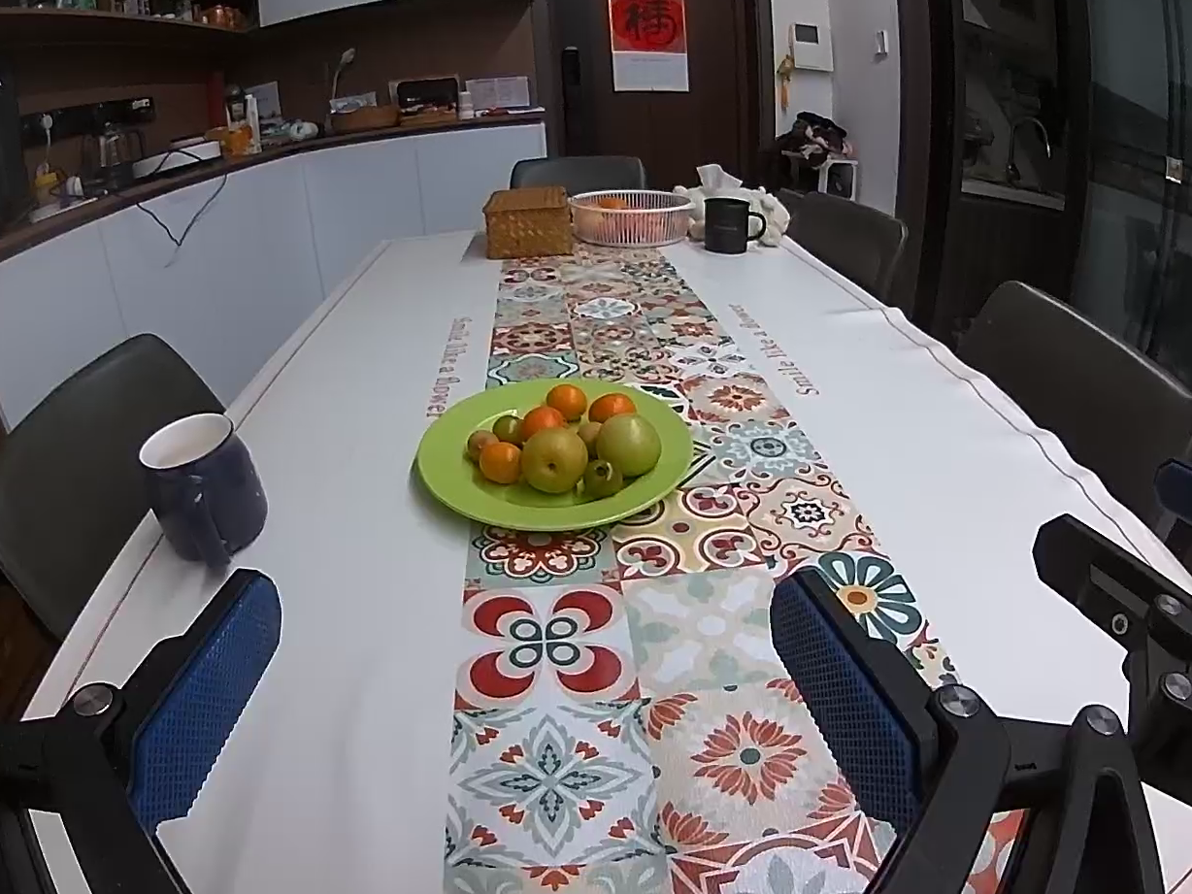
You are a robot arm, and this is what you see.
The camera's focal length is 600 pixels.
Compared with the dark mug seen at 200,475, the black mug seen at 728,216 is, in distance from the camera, farther.
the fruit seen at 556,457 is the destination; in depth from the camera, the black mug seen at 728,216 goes closer
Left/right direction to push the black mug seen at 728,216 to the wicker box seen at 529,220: left.
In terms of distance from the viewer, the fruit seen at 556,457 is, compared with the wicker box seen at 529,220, closer.
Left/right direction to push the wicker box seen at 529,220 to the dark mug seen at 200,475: left.
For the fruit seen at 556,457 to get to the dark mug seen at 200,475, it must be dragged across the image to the left.
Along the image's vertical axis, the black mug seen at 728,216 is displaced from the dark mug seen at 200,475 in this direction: up.
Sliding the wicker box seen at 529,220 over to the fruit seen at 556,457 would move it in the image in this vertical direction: down.
